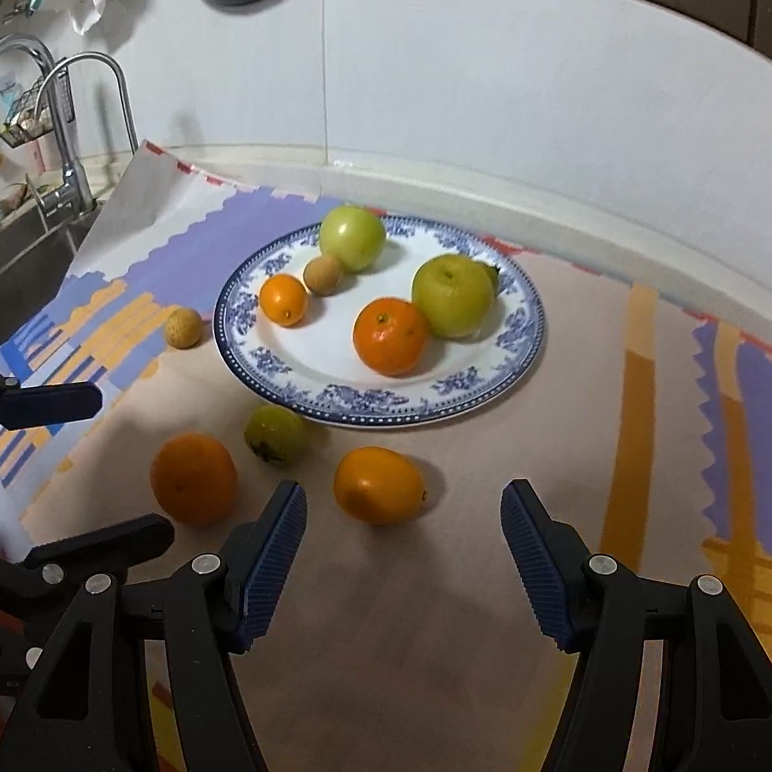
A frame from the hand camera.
If a second camera were placed far out along the first camera's view direction, facing back at it, which object would it see as more distant, the small brown fruit at (x=321, y=275) or the smooth orange citrus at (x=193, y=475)? the smooth orange citrus
To slide the large orange at (x=389, y=333) toward the smooth orange citrus, which way do I push it, right or left, from the camera's view? left
If this photo were mirrored left to right, would the smooth orange citrus end up on the right half? yes
